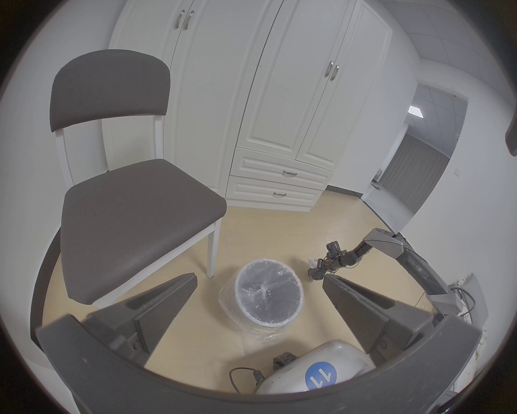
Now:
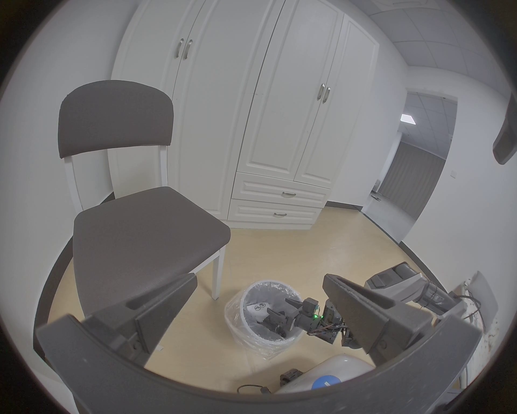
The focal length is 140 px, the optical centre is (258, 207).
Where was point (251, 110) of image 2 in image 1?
[254, 82]
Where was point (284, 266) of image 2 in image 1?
[281, 247]
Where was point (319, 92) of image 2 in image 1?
[327, 69]
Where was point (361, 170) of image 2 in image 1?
[364, 156]
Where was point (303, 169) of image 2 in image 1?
[306, 148]
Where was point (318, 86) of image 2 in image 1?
[327, 62]
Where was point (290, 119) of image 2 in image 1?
[295, 95]
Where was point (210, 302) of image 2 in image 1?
[205, 281]
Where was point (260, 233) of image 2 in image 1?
[259, 212]
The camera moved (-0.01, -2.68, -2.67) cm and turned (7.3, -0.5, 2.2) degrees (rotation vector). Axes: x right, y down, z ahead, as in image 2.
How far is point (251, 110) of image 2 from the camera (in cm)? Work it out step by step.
In image 1: (254, 82)
Lens distortion: too large to triangulate
Depth ≈ 64.0 cm
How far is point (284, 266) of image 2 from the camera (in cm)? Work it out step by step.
In image 1: (281, 247)
Lens distortion: small
With the camera's turn undone = (281, 247) rotated by (-7.3, 0.5, -2.2) degrees = (285, 266)
Shift in x = 285 - 284 = 1 px, too small to triangulate
Depth ≈ 85.3 cm
